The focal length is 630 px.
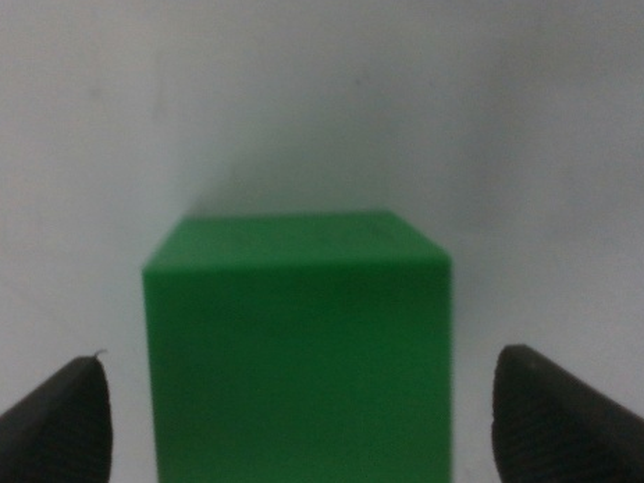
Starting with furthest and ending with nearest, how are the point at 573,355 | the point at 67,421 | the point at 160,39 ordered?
the point at 573,355 > the point at 160,39 > the point at 67,421

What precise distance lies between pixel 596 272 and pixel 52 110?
0.138 metres

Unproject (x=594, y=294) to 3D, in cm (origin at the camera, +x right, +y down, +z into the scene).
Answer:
(6.8, 1.3, 16.5)

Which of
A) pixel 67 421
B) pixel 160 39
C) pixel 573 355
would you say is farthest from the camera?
pixel 573 355

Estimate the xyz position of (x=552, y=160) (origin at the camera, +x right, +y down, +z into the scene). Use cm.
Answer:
(5.6, -2.0, 15.8)

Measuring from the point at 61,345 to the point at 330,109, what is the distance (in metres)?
0.087

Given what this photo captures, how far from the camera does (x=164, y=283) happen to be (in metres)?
0.107

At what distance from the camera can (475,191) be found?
15.7cm

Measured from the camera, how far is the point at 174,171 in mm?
148

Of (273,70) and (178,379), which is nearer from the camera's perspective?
(178,379)

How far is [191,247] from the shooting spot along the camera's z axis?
122 mm

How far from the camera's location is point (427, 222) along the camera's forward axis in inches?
6.16

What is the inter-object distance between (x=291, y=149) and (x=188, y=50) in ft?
0.107

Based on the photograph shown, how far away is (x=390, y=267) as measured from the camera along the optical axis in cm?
11.2

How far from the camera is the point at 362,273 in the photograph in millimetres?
111

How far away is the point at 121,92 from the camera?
0.470 ft

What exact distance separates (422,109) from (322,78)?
0.025 m

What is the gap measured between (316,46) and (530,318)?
0.282 feet

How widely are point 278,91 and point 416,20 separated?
36 mm

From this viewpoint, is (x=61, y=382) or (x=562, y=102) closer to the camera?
(x=61, y=382)

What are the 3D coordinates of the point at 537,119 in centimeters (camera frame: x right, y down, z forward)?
(5.1, -2.9, 15.5)

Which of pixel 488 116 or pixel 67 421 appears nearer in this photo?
pixel 67 421

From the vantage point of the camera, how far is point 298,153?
15.0 cm
